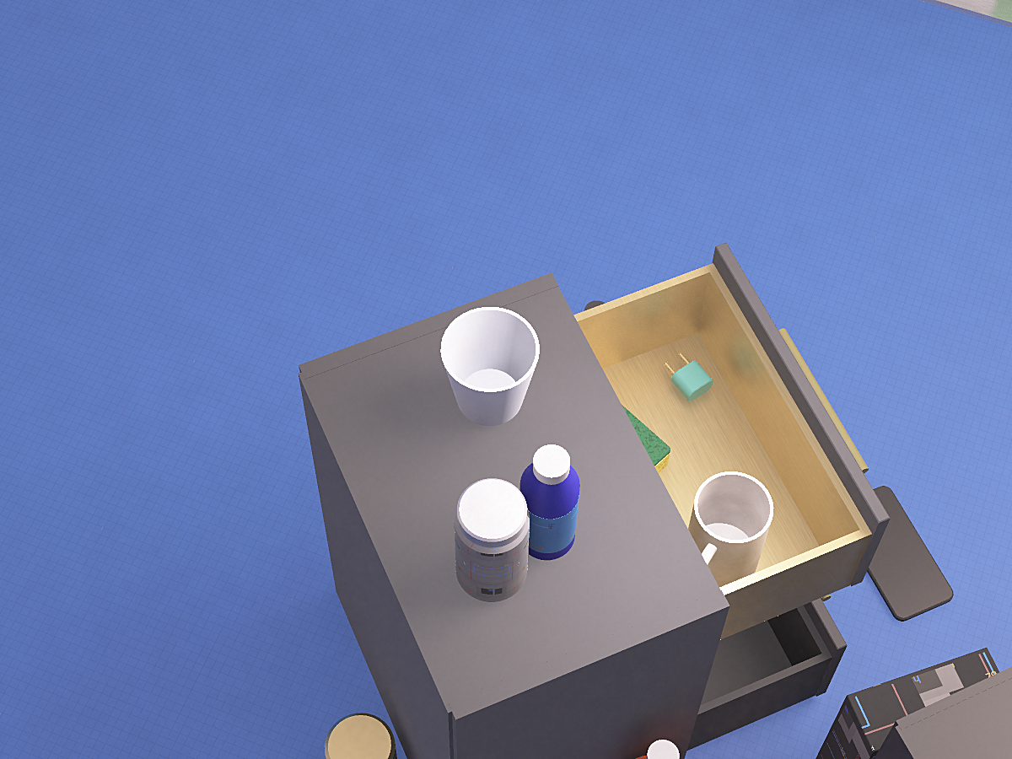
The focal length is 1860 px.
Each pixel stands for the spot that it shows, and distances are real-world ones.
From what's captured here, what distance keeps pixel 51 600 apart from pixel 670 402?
77.1cm

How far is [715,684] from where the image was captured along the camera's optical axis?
207.5 centimetres

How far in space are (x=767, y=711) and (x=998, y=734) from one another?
1.298 ft

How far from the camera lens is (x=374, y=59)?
2.53 metres

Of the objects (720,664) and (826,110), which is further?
(826,110)

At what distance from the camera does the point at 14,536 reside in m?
2.17

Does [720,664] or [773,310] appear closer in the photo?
[720,664]

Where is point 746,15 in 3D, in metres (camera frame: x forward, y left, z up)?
(2.578, -0.334, 0.505)

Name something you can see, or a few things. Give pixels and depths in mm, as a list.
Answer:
- phone (906, 566): 2160 mm
- charger (690, 379): 1868 mm

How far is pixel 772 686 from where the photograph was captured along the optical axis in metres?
1.97

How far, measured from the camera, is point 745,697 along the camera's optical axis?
1959mm

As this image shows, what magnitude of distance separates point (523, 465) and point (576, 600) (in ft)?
0.45

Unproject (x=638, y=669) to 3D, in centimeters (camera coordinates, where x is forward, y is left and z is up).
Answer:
(163.7, -11.7, -25.5)

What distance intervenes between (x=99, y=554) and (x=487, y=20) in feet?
3.03

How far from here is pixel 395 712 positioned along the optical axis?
197.9cm

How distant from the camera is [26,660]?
210.0cm

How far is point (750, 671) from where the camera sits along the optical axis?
208.2cm

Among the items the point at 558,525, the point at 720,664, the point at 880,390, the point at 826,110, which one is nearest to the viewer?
the point at 558,525
